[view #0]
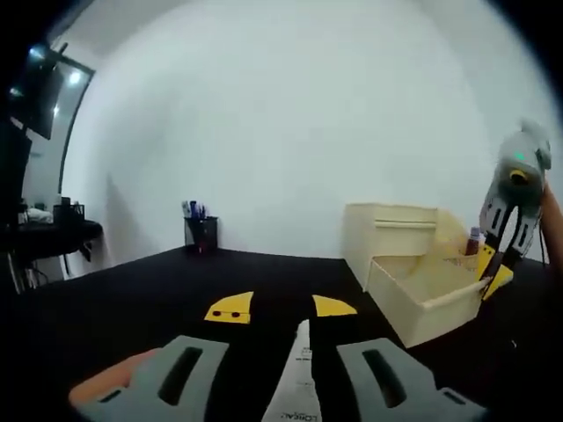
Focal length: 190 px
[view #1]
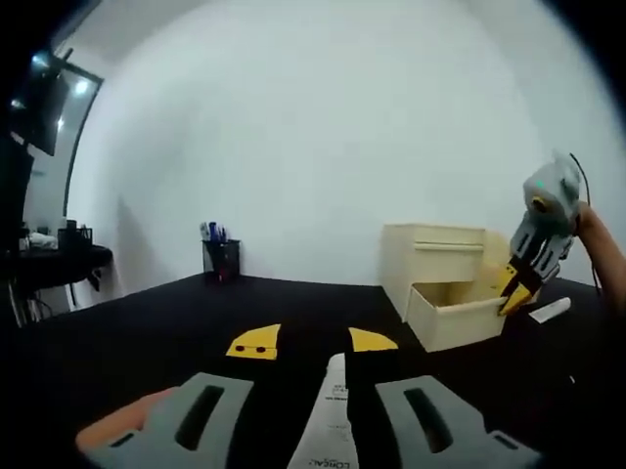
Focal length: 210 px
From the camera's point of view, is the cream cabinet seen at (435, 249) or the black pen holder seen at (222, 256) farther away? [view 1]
The black pen holder.

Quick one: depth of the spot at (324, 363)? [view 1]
189 millimeters.

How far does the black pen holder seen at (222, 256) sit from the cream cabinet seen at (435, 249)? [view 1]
433 millimeters.

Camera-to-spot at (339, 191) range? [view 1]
486 millimeters.

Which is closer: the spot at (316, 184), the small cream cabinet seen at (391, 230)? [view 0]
The small cream cabinet seen at (391, 230).

